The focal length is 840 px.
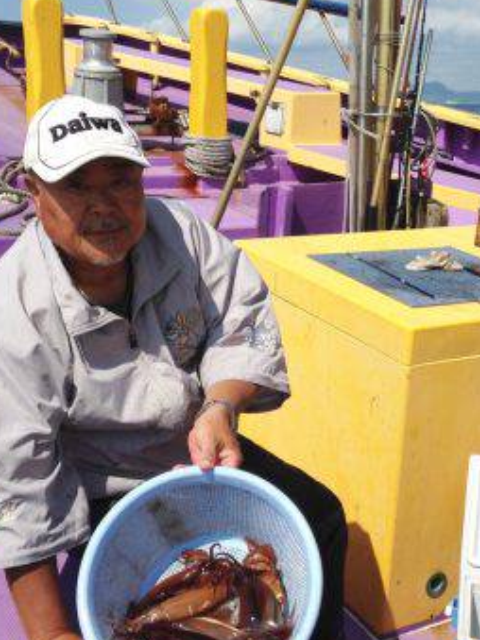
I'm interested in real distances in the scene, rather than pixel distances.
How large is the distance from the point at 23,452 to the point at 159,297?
542 millimetres

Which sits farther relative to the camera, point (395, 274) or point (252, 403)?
point (395, 274)

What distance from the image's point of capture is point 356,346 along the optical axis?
103 inches

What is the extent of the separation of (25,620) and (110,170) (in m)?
1.03

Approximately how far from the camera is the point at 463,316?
2481 mm

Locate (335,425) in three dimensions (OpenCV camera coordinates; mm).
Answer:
(319, 353, 2785)

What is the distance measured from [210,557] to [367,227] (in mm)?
3553

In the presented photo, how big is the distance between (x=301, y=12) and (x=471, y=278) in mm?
2585

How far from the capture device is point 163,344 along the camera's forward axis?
2.17m

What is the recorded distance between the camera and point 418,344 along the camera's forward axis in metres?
2.39

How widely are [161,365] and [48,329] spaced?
30 centimetres

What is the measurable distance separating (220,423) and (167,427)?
0.57 ft

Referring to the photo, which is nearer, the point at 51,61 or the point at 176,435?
the point at 176,435

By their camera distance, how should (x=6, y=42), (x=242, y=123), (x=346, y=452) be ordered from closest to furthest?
(x=346, y=452) → (x=242, y=123) → (x=6, y=42)

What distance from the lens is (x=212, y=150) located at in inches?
306

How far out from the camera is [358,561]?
2754 mm

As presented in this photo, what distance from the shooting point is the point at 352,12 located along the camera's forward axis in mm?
4957

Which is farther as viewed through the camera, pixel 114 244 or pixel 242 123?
pixel 242 123

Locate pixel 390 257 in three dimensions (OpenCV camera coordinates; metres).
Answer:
(0.56, -0.23, 3.11)

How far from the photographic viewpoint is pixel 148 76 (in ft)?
40.1

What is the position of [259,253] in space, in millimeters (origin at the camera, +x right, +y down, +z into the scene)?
(74, -242, 3074)

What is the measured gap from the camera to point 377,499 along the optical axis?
8.58ft

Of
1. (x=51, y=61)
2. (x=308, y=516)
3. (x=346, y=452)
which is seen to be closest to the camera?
(x=308, y=516)
